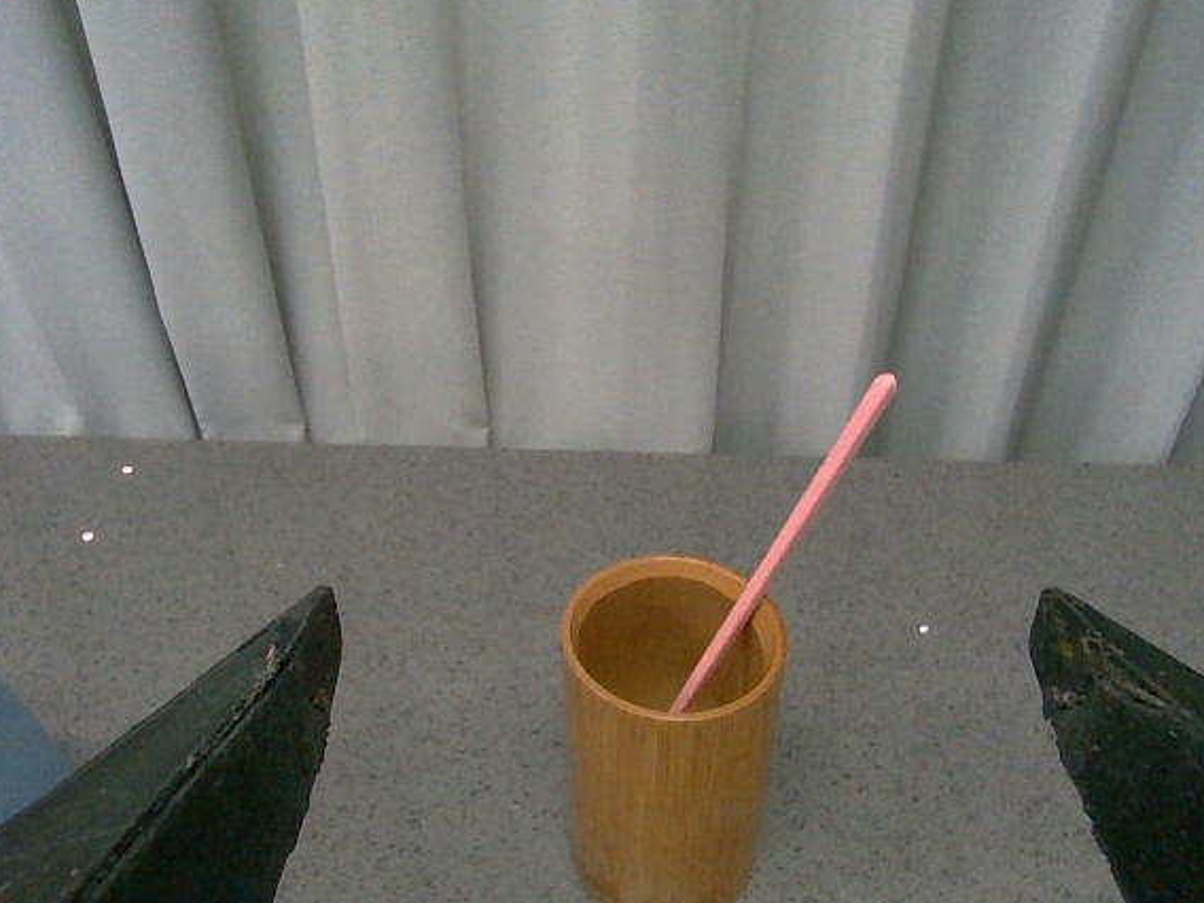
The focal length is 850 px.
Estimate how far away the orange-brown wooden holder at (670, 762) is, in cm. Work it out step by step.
Actual size ≈ 7.2 cm
Opposite edges: (569, 736), (770, 736)
Apparent size = 770 − 569 = 201 px
Distance = focal length × actual size ÷ apparent size = 850 × 7.2 ÷ 201 = 30.4 cm
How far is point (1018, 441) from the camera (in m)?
0.68
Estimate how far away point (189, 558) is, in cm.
53.0
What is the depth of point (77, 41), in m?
0.51
